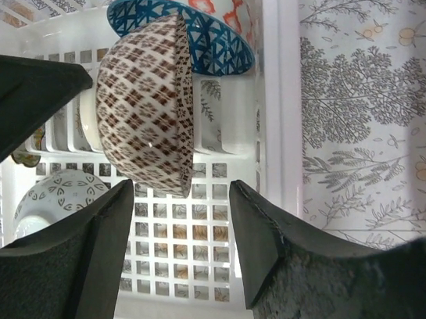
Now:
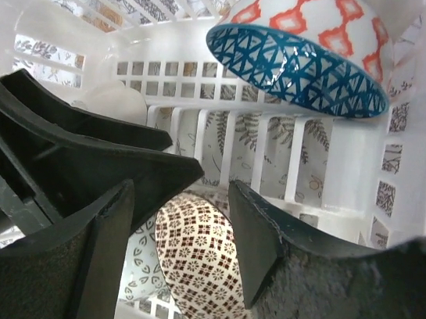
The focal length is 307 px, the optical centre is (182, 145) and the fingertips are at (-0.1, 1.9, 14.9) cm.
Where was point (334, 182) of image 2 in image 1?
[229, 126]
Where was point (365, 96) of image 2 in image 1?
[241, 54]
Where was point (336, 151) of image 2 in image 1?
[226, 100]
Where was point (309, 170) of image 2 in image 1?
[215, 126]
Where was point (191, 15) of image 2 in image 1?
[97, 5]
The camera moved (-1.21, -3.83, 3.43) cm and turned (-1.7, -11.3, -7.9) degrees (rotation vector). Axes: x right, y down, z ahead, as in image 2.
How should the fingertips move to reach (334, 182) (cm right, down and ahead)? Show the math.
Same point in image 1: (229, 126)
Lens distortion: small
Corrected for the turn = (229, 126) rotated by (1.7, 11.3, 7.9) degrees = (297, 127)
Parallax in y = 127 − 182 = -55 px
Pixels from centre = 127 − 145 = -18 px
Depth = (focal length × move down − pixels from centre × move ahead) ÷ parallax = (307 × (-3.83) − (-18) × 3.43) ÷ (-55) = (-1175.81 − (-61.74)) ÷ (-55) = -1114.07 ÷ (-55) = 20.3 cm
Right of the camera = (x − centre x) × depth ÷ focal length = (334 − 182) × 20.3 ÷ 307 = 10.1 cm
Down from the camera = (y − centre y) × depth ÷ focal length = (182 − 145) × 20.3 ÷ 307 = 2.4 cm
Offset = (right, down, depth) − fingertips = (10.1, 2.4, 20.3) − (-0.1, 1.9, 14.9) = (10.2, 0.5, 5.4) cm
Between the fingers? no
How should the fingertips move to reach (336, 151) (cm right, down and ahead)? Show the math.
Same point in image 1: (226, 100)
Lens distortion: small
Corrected for the turn = (226, 100) rotated by (1.7, 11.3, 7.9) degrees = (298, 99)
Parallax in y = 99 − 151 = -52 px
Pixels from centre = 99 − 145 = -46 px
Depth = (focal length × move down − pixels from centre × move ahead) ÷ parallax = (307 × (-3.83) − (-46) × 3.43) ÷ (-52) = (-1175.81 − (-157.78)) ÷ (-52) = -1018.03 ÷ (-52) = 19.6 cm
Right of the camera = (x − centre x) × depth ÷ focal length = (336 − 182) × 19.6 ÷ 307 = 9.8 cm
Down from the camera = (y − centre y) × depth ÷ focal length = (151 − 145) × 19.6 ÷ 307 = 0.4 cm
Offset = (right, down, depth) − fingertips = (9.8, 0.4, 19.6) − (-0.1, 1.9, 14.9) = (9.9, -1.5, 4.7) cm
Between the fingers? no
